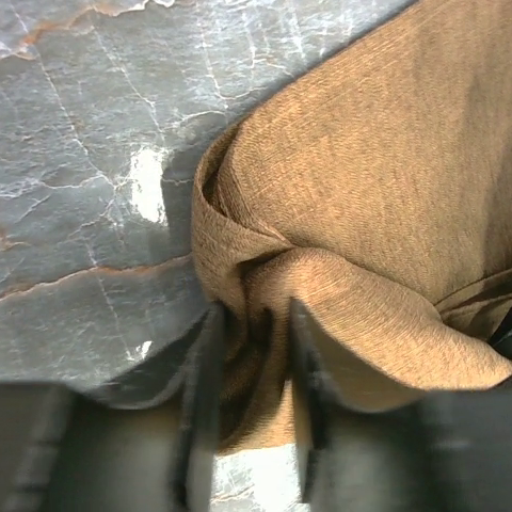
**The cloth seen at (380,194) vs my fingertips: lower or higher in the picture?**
Higher.

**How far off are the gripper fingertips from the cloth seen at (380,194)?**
0.077m.

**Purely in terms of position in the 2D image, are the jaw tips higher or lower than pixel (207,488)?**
Higher.

